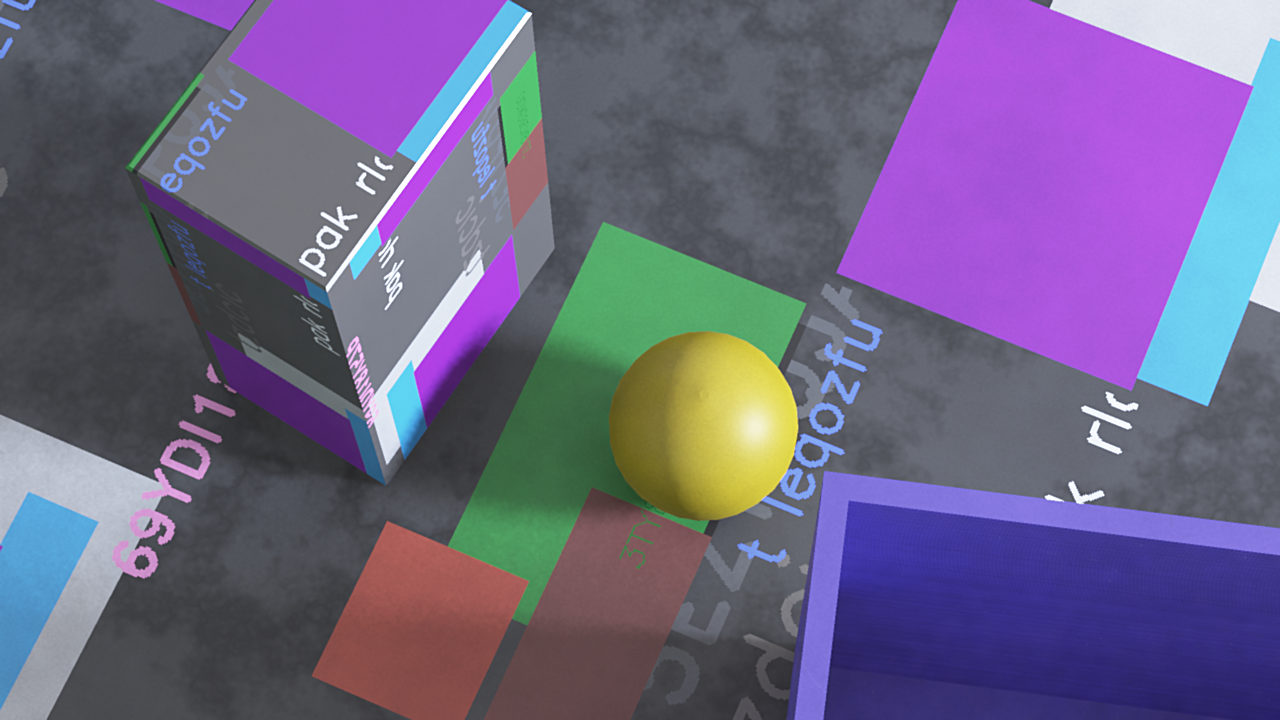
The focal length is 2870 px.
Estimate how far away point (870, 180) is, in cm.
92.0
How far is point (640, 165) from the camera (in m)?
0.92
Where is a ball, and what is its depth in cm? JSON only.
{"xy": [703, 425], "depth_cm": 83.3}
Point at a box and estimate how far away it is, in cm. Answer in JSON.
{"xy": [354, 208], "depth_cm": 73.9}
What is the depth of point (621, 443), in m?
0.85
